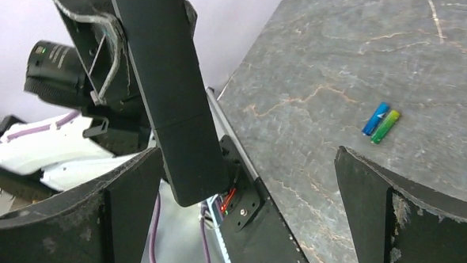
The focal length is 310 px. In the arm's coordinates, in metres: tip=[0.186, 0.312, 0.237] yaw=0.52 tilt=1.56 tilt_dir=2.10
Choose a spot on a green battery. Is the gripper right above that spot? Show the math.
Green battery: at (389, 120)
Going straight down, the gripper lands at: (444, 240)
Error right in the image ≈ -0.004 m
Error up in the image ≈ 0.129 m
Image right, in the arm's axes = (cos(yaw), sin(yaw)) = (cos(0.52), sin(0.52)) = (0.868, 0.497)
Image up, in the arm's axes = (-sin(yaw), cos(yaw)) = (-0.497, 0.868)
Move = error right × image right + error up × image up = -0.004 × (0.868, 0.497) + 0.129 × (-0.497, 0.868) = (-0.068, 0.110) m
Target = tip + move = (0.186, 0.312) + (-0.068, 0.110) = (0.118, 0.422) m
Length of the move = √((-0.068)² + 0.110²) = 0.129 m
Lined up (within 0.02 m)? 0.129 ≥ 0.02, so no
